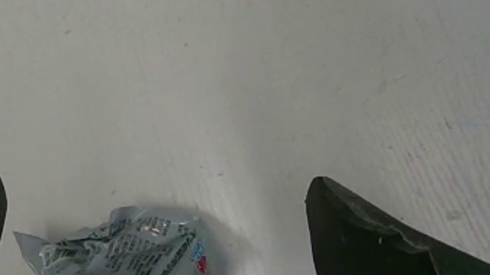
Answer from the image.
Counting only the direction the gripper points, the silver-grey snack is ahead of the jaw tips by 0.036 meters.
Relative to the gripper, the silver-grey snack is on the left.
